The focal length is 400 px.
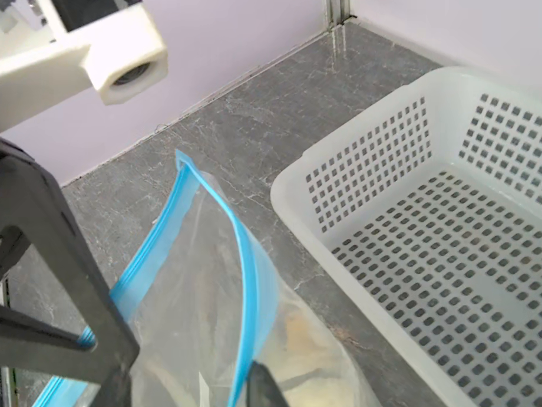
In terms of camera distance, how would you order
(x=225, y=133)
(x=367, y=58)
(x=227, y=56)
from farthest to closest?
(x=227, y=56)
(x=367, y=58)
(x=225, y=133)

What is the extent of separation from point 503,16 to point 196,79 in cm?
45.8

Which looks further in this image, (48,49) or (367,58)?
(367,58)

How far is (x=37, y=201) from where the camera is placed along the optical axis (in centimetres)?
12.1

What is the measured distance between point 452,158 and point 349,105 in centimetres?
16.6

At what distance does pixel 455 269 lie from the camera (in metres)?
0.448

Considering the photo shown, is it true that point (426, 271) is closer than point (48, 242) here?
No

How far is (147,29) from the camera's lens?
0.450 ft

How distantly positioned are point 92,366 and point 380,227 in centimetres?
39.4

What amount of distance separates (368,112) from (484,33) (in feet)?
0.887

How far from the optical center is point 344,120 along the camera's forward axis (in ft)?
1.984

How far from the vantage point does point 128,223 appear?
55.1 cm

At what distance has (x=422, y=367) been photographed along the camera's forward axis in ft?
0.997

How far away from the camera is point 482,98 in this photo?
18.25 inches

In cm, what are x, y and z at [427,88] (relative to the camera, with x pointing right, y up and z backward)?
(16.3, 12.0, -46.8)

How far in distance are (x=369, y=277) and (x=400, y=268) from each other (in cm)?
3.1

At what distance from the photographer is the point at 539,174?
0.454 metres

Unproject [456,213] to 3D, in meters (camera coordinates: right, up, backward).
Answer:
(0.190, -0.006, -0.484)

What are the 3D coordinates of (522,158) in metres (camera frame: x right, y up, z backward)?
(0.243, 0.046, -0.460)

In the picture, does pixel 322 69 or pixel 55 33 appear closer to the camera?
pixel 55 33

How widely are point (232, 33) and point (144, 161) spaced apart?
27.9 cm

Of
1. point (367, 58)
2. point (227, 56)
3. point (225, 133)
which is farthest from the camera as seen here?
point (227, 56)

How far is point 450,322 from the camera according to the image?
1.377ft
